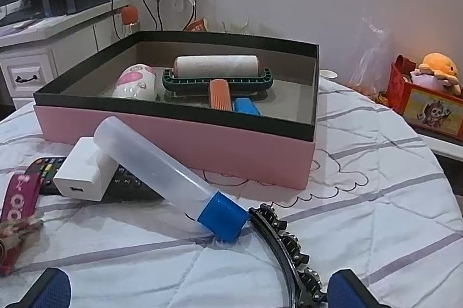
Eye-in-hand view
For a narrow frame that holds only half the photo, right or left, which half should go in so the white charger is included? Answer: left
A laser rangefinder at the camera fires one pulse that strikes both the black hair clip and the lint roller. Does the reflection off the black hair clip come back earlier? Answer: yes
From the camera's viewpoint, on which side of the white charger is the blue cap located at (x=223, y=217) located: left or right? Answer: right
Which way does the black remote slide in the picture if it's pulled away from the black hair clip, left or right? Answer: left
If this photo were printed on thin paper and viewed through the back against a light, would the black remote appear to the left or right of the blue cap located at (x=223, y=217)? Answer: right
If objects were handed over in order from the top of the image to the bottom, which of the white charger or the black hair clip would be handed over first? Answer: the white charger
